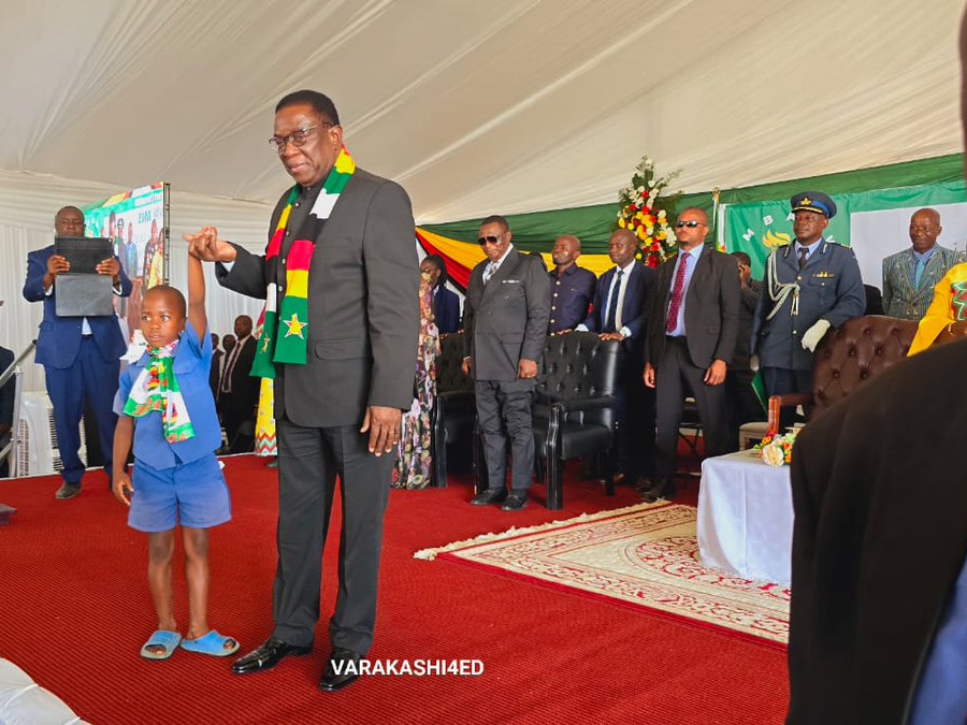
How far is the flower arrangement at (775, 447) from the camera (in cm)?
382.4
